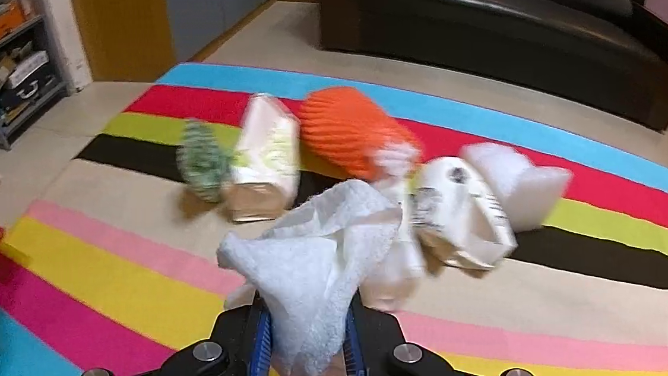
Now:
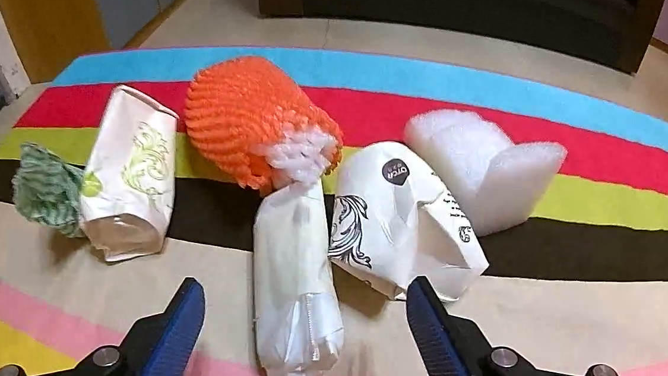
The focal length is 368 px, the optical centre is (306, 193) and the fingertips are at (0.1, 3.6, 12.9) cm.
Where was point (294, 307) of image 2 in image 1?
[390, 252]
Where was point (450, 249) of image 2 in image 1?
[490, 230]
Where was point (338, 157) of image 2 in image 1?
[417, 164]
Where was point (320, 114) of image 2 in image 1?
[407, 134]
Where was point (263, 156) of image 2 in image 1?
[369, 156]
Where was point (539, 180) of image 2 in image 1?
[549, 193]
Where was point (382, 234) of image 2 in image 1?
[448, 212]
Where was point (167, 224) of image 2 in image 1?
[294, 197]
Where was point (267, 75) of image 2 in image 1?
[364, 103]
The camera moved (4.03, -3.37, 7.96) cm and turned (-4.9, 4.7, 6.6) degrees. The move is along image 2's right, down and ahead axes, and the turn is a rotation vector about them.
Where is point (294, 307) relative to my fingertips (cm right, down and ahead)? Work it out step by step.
In image 1: (390, 252)
Lens distortion: small
With the camera's turn undone = (390, 252) rotated by (4.9, -4.7, -6.6) degrees = (362, 211)
Parallax in y = 211 - 307 = -96 px
Pixels from centre = 211 - 193 = 18 px
Depth = (focal length * move down - pixels from centre * move ahead) / parallax = (368 * (-3.37) - 18 * 7.96) / (-96) = (-1240.16 - 143.28) / (-96) = -1383.44 / (-96) = 14.4 cm
Right of the camera = (x - centre x) * depth / focal length = (294 - 306) * 14.4 / 368 = -0.5 cm
Down from the camera = (y - centre y) * depth / focal length = (307 - 193) * 14.4 / 368 = 4.5 cm
Offset = (right, down, depth) - fingertips = (-0.5, 4.5, 14.4) - (0.1, 3.6, 12.9) = (-0.6, 0.9, 1.5) cm
Between the fingers? maybe
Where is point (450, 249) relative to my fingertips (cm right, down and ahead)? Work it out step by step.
In image 1: (490, 230)
Lens distortion: large, but it mostly cancels out here
With the camera's turn undone = (490, 230) rotated by (4.9, -4.7, -6.6) degrees = (454, 179)
Parallax in y = 179 - 249 = -70 px
Pixels from centre = 179 - 193 = -14 px
Depth = (focal length * move down - pixels from centre * move ahead) / parallax = (368 * (-3.37) - (-14) * 7.96) / (-70) = (-1240.16 - (-111.44)) / (-70) = -1128.72 / (-70) = 16.1 cm
Right of the camera: about 6.7 cm
Down from the camera: about 2.6 cm
Offset = (right, down, depth) - fingertips = (6.7, 2.6, 16.1) - (0.1, 3.6, 12.9) = (6.6, -1.0, 3.2) cm
Between the fingers? no
